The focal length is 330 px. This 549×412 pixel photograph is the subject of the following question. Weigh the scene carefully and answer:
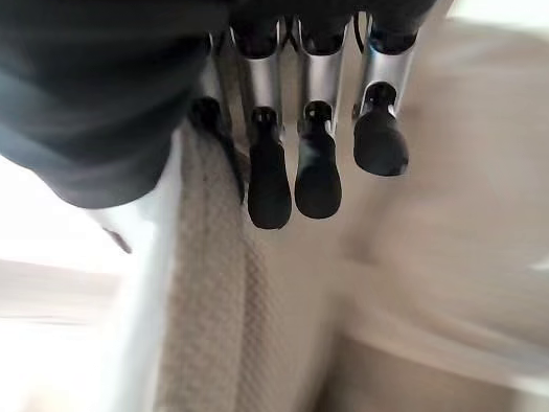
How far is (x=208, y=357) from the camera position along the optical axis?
0.101 m

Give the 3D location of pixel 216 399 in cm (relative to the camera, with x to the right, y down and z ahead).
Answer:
(-1.9, 6.2, 10.7)

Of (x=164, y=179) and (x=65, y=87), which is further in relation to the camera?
(x=164, y=179)

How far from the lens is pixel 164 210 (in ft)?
0.301

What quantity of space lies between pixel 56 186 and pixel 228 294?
58 mm

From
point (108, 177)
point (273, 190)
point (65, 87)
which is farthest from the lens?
point (273, 190)

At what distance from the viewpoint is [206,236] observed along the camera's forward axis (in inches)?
4.00

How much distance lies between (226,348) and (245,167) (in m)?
0.063

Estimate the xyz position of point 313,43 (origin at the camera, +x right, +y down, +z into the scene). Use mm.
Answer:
(12, -52, 106)

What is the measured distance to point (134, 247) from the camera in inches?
3.76

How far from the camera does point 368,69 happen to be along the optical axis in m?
0.110

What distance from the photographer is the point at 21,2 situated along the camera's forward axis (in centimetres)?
4.3

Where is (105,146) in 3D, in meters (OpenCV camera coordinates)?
(-0.037, -0.013, 0.071)

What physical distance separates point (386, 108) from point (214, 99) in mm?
60

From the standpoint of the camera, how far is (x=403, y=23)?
0.083 meters

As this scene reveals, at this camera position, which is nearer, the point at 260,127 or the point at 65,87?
the point at 65,87

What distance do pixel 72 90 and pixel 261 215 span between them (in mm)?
69

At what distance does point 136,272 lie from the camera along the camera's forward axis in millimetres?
92

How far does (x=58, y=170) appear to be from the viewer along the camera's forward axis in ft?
0.246

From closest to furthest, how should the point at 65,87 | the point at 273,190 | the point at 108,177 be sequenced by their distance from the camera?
the point at 65,87 < the point at 108,177 < the point at 273,190

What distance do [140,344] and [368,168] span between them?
9.0 cm

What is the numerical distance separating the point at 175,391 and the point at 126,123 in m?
0.069
